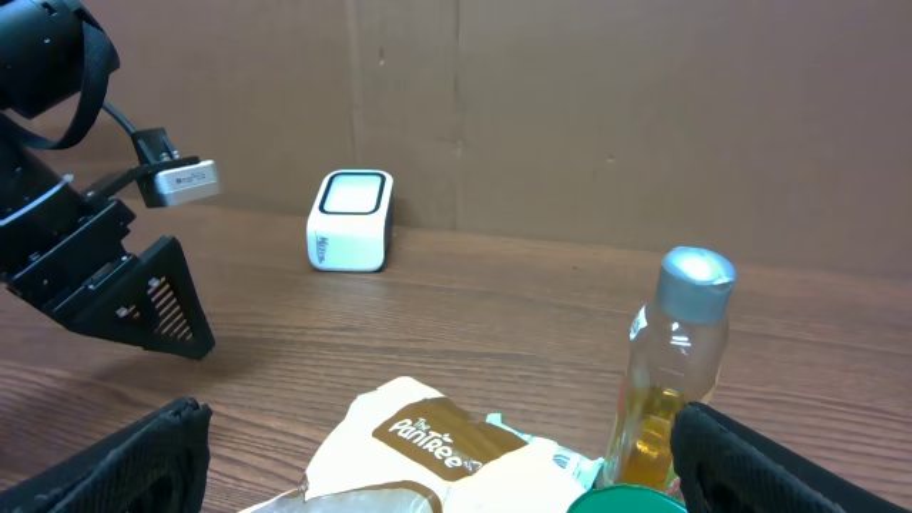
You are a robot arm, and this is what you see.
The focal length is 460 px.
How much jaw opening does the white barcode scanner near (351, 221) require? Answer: 9.3 cm
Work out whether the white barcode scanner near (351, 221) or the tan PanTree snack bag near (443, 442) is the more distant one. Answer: the white barcode scanner
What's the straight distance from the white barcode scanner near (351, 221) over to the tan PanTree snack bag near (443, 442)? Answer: 32.6 cm
